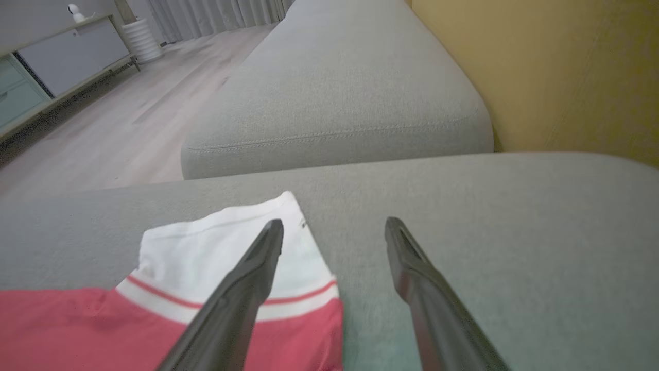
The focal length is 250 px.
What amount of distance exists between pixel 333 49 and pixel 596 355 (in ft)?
2.105

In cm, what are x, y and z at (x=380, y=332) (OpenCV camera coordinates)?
(2.9, 7.2, 14.5)

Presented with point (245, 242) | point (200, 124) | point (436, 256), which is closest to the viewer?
point (436, 256)

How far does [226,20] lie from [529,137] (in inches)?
144.04

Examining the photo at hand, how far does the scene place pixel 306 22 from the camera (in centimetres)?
84.5

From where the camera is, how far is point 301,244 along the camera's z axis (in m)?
0.188

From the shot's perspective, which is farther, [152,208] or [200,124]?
[200,124]

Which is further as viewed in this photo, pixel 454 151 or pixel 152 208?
pixel 454 151

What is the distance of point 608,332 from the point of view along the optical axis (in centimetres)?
12.9

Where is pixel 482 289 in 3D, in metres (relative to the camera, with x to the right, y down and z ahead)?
(0.094, 0.051, 0.155)

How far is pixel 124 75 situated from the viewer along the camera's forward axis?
2.389m

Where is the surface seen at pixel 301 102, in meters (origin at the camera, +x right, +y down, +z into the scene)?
(-0.049, -0.178, 0.435)

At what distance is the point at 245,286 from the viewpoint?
7.5 cm

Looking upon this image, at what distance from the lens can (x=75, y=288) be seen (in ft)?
0.644

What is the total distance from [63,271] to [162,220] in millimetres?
90

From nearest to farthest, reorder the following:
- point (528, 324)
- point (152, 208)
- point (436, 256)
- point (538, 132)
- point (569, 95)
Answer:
point (528, 324) → point (436, 256) → point (152, 208) → point (569, 95) → point (538, 132)

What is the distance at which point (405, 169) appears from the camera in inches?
10.30

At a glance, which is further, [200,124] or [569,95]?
[200,124]

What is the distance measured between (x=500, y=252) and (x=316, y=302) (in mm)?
128

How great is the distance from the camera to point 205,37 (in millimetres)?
2975

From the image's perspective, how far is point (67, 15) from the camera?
1887mm

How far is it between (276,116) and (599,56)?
0.426m

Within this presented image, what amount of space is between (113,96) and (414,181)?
2.633m
